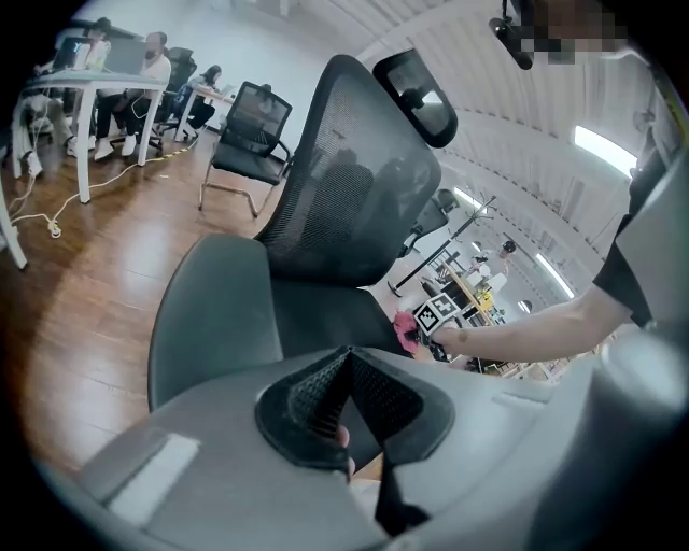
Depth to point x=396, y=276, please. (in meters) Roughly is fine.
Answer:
2.5 meters
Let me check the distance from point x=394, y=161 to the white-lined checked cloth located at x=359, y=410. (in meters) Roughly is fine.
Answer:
I can't see the white-lined checked cloth here.
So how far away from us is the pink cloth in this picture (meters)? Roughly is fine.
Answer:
0.5 meters
